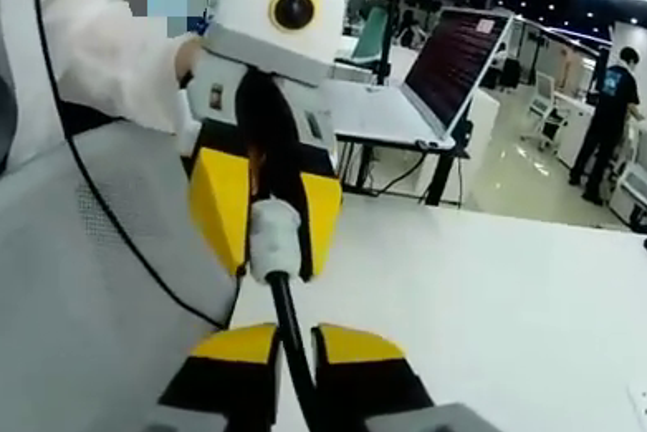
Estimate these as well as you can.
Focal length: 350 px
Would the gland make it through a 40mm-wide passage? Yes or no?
Yes.

